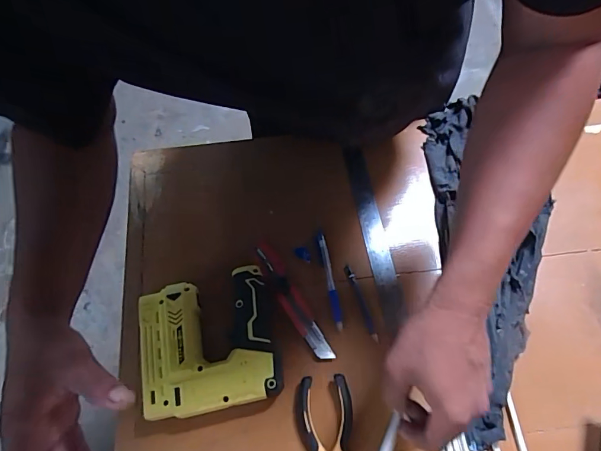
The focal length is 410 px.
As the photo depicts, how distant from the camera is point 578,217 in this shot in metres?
0.557

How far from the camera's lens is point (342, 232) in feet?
1.844

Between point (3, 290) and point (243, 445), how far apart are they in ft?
4.436

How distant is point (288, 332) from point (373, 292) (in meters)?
0.118

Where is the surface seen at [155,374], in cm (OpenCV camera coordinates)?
(-15.7, 16.2, 44.5)

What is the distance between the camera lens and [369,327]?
0.500 meters

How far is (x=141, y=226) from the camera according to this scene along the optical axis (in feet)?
1.878

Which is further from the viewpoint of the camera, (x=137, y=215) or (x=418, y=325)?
(x=137, y=215)

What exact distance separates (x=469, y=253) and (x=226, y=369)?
0.918ft

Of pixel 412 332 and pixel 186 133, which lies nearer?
pixel 412 332

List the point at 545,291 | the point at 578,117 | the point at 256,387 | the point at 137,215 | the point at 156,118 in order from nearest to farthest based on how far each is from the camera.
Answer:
the point at 578,117 → the point at 256,387 → the point at 545,291 → the point at 137,215 → the point at 156,118

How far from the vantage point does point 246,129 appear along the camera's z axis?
1.666 m

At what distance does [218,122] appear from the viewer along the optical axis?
1.698m

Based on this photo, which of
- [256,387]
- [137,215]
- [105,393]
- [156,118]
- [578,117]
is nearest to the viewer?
[105,393]

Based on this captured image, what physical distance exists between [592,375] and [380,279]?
0.259 m

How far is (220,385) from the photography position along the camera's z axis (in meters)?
0.438

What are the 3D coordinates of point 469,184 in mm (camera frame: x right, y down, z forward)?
(142, -34, 345)

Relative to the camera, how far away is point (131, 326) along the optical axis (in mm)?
509

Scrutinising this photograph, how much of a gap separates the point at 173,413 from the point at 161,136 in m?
1.390

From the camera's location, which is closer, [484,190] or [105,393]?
[105,393]

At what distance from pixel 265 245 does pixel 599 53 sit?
39.7 cm

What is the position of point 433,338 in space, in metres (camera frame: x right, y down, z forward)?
(0.105, 0.089, 0.325)

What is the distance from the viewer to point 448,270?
1.087 ft
